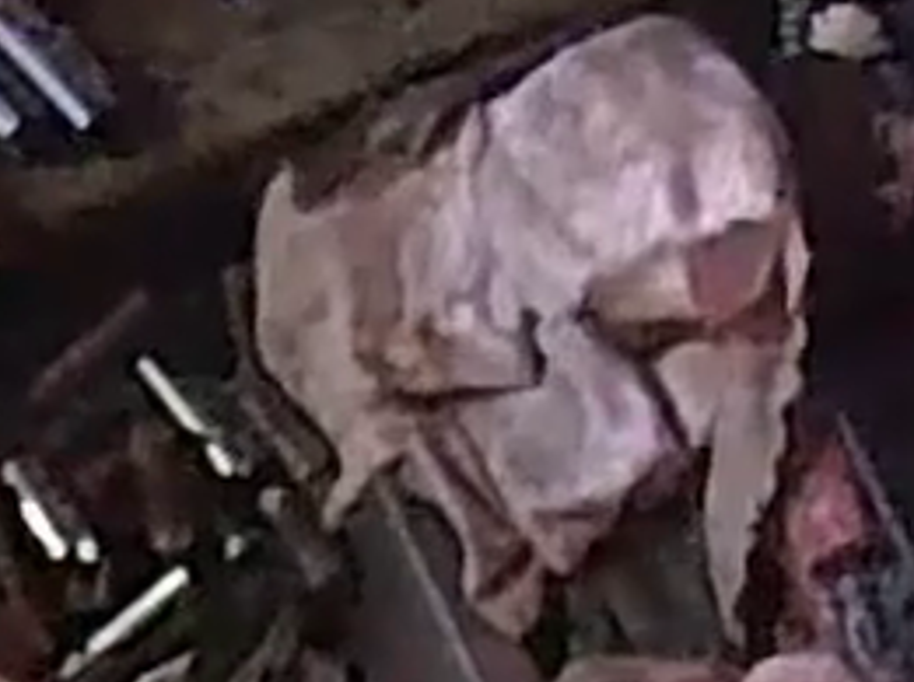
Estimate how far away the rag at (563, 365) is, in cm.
45.9
